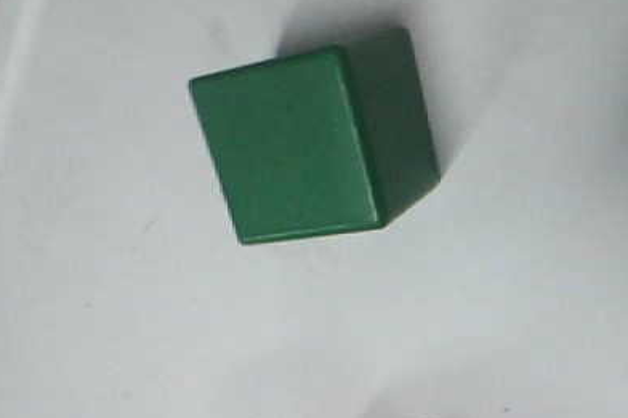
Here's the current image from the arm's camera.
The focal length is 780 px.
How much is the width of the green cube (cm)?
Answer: 6.6
